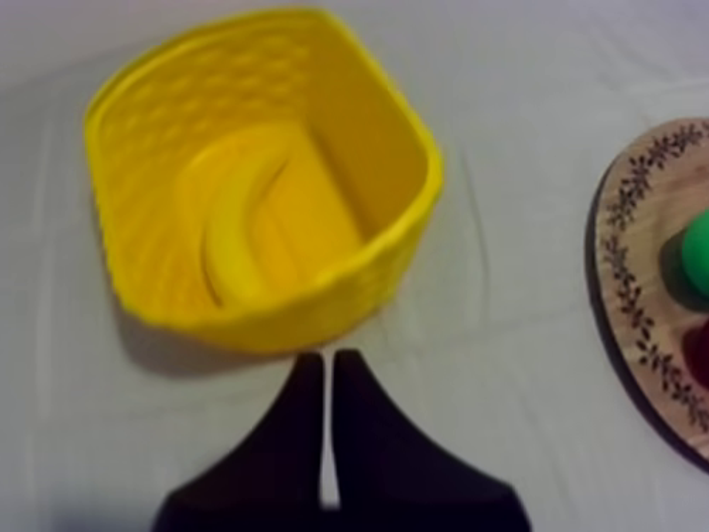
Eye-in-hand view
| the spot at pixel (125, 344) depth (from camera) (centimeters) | 37.4 |
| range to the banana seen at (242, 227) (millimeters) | 400 |
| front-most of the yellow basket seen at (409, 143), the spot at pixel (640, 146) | yellow basket seen at (409, 143) |
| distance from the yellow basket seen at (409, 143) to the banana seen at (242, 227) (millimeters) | 154 |
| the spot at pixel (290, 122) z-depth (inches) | 17.7 |
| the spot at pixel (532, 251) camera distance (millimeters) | 390 |
